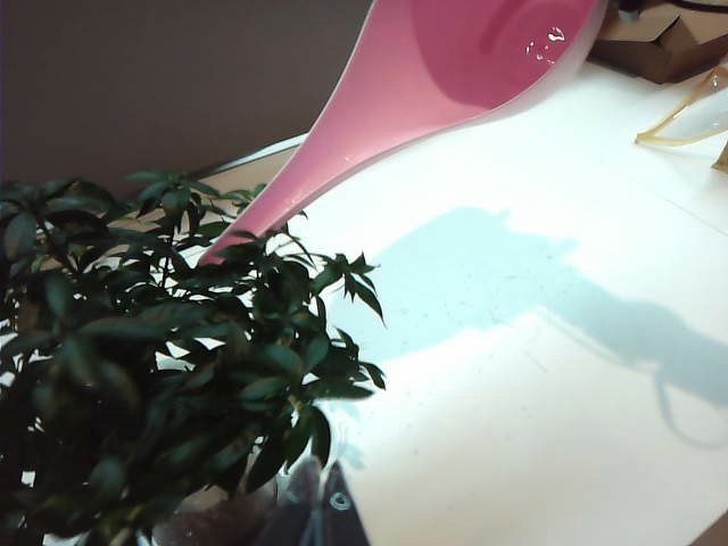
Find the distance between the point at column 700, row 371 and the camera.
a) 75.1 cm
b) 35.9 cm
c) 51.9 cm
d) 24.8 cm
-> c) 51.9 cm
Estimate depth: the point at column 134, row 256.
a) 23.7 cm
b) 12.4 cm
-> a) 23.7 cm
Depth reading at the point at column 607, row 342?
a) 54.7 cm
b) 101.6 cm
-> a) 54.7 cm
